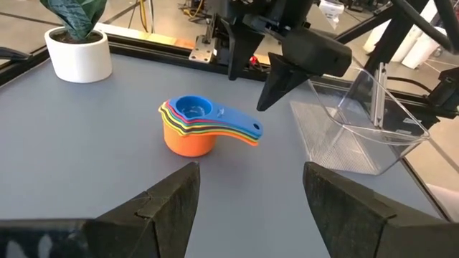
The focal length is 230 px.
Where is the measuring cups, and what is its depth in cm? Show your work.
Pixel: (197, 127)
Endpoints: (163, 131), (247, 115)
Size in the image = √((247 − 163)² + (131 − 115)²) = 86 px
Physical size ≈ 12.0 cm
Distance from the camera = focal length × physical size / size in the image = 230 × 12.0 / 86 = 32.1 cm
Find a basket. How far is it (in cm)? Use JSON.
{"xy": [358, 130], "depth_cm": 29.7}
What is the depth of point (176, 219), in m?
0.075
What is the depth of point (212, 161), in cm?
34.0
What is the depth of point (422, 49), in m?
3.502
